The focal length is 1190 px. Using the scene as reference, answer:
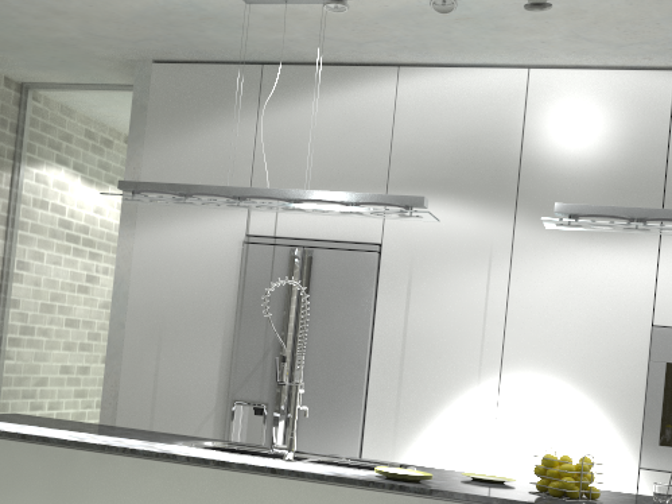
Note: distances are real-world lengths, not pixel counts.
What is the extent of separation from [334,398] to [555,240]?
1386 millimetres

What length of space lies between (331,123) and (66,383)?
2.45 metres

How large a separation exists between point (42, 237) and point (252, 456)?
3.35m

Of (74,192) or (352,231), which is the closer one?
(352,231)

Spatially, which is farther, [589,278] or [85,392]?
[85,392]

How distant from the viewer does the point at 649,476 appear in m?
5.96

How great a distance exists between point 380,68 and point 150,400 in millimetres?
2216

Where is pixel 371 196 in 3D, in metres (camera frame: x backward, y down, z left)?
(-5.14, -0.24, -0.14)

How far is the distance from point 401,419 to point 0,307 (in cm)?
291

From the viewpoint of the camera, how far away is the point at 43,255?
298 inches

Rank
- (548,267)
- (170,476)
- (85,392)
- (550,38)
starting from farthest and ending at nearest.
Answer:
(85,392)
(548,267)
(550,38)
(170,476)

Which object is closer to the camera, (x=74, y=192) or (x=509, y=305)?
(x=509, y=305)

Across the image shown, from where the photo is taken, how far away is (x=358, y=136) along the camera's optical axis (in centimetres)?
649

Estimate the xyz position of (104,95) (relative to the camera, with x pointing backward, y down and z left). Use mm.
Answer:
(-7593, -1006, 1482)

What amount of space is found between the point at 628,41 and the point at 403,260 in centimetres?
154

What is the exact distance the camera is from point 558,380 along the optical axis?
611 cm

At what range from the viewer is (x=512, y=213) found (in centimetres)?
625

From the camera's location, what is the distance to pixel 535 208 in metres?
6.23

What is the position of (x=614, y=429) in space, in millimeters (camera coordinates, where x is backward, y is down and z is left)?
(-6024, 875, -1361)

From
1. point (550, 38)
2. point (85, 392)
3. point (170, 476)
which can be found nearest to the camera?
point (170, 476)

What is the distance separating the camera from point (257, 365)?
6445 mm

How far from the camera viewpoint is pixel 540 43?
591 cm

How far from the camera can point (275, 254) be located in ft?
21.3
